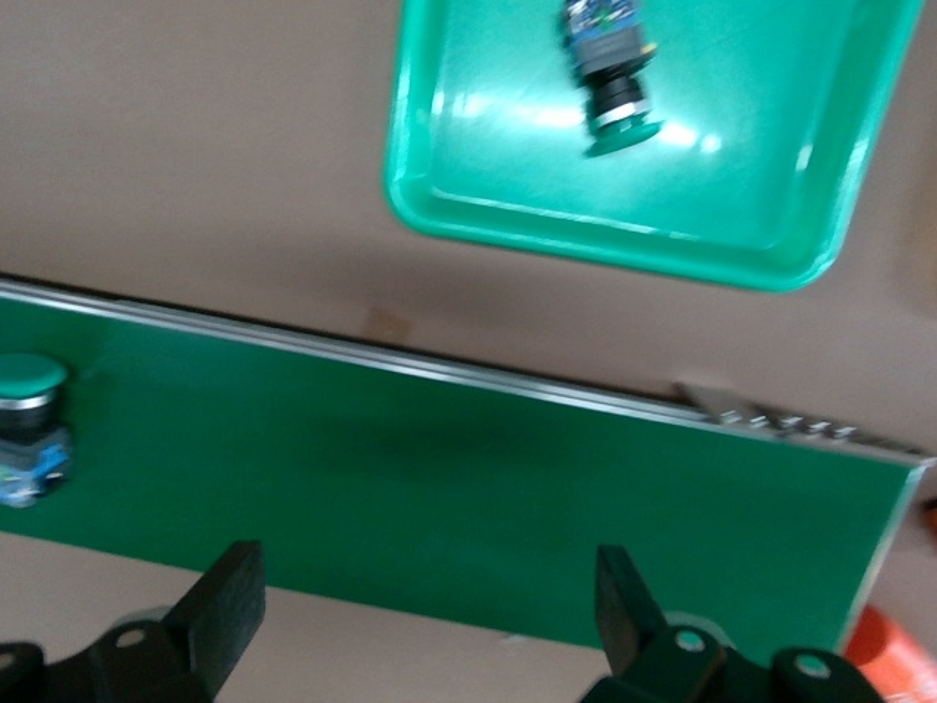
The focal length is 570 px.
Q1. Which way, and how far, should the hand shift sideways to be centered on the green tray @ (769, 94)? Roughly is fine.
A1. right: 18 centimetres

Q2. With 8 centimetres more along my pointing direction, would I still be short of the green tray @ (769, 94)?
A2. yes

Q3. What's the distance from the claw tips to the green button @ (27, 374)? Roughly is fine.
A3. 26 centimetres

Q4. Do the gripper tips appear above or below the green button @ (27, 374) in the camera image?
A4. below

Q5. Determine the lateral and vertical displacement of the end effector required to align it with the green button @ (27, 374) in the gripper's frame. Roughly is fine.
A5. left: 22 centimetres, then up: 3 centimetres

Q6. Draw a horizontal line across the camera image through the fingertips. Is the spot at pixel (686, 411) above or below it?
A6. above

